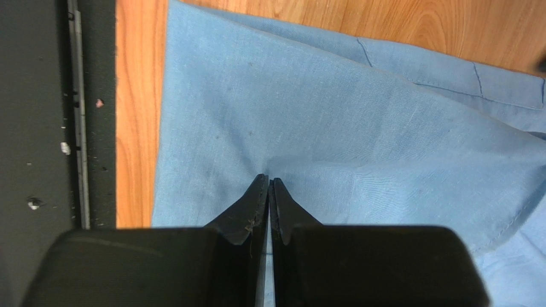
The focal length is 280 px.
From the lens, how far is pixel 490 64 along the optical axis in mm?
174

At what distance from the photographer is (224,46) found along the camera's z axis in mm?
141

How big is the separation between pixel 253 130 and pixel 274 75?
0.03 m

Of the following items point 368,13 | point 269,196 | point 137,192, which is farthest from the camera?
point 137,192

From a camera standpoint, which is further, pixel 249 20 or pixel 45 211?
pixel 45 211

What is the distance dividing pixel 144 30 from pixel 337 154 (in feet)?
0.41

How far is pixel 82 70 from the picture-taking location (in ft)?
0.47

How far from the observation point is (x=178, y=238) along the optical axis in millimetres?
34

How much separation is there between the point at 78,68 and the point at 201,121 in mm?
70

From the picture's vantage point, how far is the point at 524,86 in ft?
0.58

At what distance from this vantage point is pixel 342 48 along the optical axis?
154 mm

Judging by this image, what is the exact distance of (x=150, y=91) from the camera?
15.2 cm

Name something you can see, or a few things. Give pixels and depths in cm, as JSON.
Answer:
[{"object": "black base rail", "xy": [38, 115], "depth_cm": 14.7}]

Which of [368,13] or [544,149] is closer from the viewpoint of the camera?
[368,13]

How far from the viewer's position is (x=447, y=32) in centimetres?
16.3

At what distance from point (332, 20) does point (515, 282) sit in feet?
0.89

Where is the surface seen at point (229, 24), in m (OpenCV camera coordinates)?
(-0.020, -0.065, 0.138)

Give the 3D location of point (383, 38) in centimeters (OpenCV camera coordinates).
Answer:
(6.6, -6.6, 15.9)
